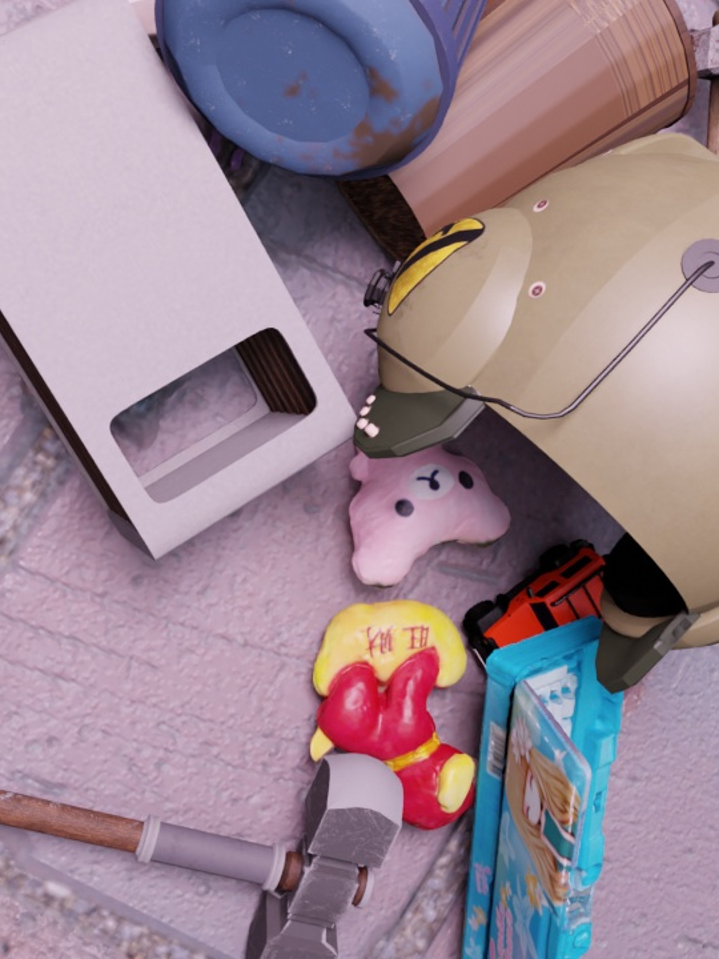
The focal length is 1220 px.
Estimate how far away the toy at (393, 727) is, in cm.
69.4
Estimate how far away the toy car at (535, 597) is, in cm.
73.0
